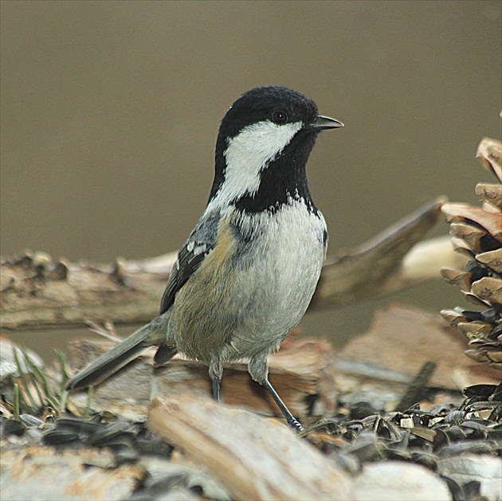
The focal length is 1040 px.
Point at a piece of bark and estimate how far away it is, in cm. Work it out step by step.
Pixel: (239, 388)
Edge pixels: (76, 364), (332, 381)
Size in pixels = sqrt((332 - 76)**2 + (381 - 364)**2) = 257 px
Real size ~ 7.6 cm
Distance = focal length * real size / size in pixels = 1040 * 7.6 / 257 = 30.8 cm
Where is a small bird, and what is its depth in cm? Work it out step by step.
Pixel: (241, 248)
Edge pixels: (213, 394), (303, 95)
Size in pixels = sqrt((303 - 213)**2 + (394 - 95)**2) = 312 px
Real size ~ 8.7 cm
Distance = focal length * real size / size in pixels = 1040 * 8.7 / 312 = 29.0 cm
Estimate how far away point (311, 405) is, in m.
0.307
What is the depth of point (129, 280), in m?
0.352
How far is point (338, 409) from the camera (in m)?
0.308
